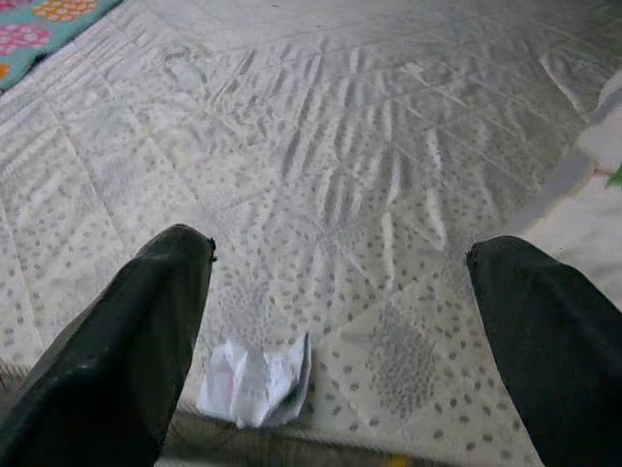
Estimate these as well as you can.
Input: Estimate how far from the lens the point at (x=172, y=72) is. (Unit: mm)
Output: About 684mm.
Input: Estimate how far from the lens the point at (x=81, y=269) is. (Unit: mm)
Output: About 416mm.
Input: Estimate how far from the lens the point at (x=435, y=250) is. (Unit: mm)
Output: About 451mm.
Input: Estimate how far from the lens the point at (x=492, y=26) is. (Unit: mm)
Output: About 874mm.
Input: Estimate how far from the lens the point at (x=303, y=422) is. (Unit: mm)
Output: About 326mm.
Input: Estimate how far from the lens the point at (x=389, y=405) is. (Unit: mm)
Output: About 339mm.
